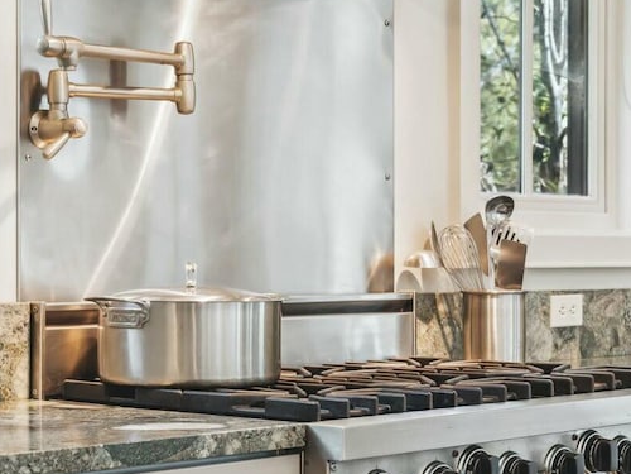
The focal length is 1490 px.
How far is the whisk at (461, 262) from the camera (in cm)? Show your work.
Edges: (450, 225), (470, 291)
True size ≈ 14.3 cm
Size in the image = sqrt((470 - 450)^2 + (291 - 225)^2) = 69 px
Distance = focal length * true size / size in the image = 1490 * 14.3 / 69 = 308.8 cm
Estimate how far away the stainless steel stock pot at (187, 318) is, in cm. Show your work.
Edges: (98, 326), (281, 326)
True size ≈ 27.3 cm
Size in the image = 281 - 98 = 183 px
Distance = focal length * true size / size in the image = 1490 * 27.3 / 183 = 222.3 cm
